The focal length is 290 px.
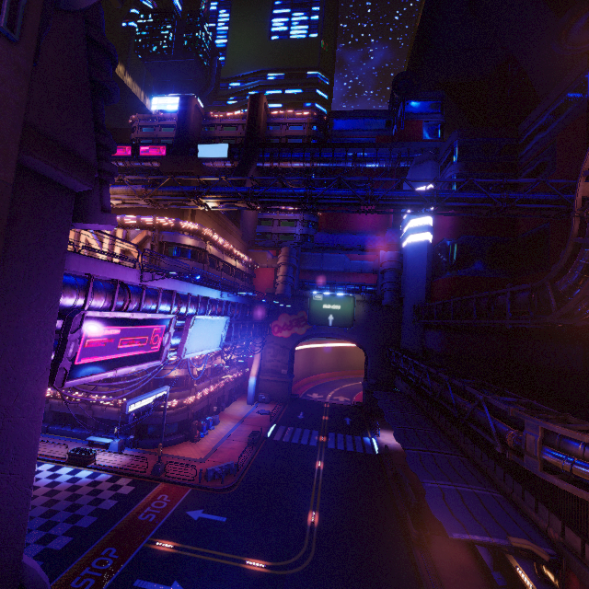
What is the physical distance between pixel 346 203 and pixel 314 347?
47.3 m

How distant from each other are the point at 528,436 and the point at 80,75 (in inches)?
865

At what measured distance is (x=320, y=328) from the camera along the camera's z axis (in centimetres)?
4897

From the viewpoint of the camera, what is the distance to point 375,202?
23703mm

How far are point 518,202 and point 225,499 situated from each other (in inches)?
1253

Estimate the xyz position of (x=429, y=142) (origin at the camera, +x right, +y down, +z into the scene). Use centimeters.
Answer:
(2432, -2748, 5312)

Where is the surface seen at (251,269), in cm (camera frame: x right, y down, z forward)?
(-759, -449, 5225)

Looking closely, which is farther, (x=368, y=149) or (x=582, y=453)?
(x=368, y=149)

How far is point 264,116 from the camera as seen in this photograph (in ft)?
205

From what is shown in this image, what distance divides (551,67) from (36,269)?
6877 cm

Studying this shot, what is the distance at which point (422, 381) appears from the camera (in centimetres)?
2684

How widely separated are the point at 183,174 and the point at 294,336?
2905cm

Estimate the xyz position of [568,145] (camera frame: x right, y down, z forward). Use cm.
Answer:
(2709, -1471, 2914)

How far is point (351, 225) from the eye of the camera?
6041 centimetres

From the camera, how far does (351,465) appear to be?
2944cm

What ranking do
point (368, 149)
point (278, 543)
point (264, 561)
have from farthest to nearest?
point (368, 149) → point (278, 543) → point (264, 561)

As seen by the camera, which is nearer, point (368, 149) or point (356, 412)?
point (356, 412)

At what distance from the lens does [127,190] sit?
27.0 meters

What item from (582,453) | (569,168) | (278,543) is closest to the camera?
(582,453)

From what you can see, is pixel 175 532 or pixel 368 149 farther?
pixel 368 149

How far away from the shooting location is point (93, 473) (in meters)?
24.4

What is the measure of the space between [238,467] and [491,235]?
130 feet

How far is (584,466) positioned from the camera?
10.6m
